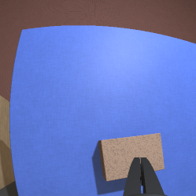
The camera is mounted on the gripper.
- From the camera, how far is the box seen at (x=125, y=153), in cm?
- Looks like 23.8cm.
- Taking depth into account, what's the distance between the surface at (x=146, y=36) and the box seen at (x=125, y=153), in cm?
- Estimated: 29.7cm.
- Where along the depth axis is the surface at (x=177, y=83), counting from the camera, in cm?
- 33.9cm.
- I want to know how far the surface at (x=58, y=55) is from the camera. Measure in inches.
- It's roughly 12.4in from the lens.
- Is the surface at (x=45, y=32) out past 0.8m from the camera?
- Nope
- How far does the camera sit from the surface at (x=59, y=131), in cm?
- It's roughly 27.0cm from the lens.
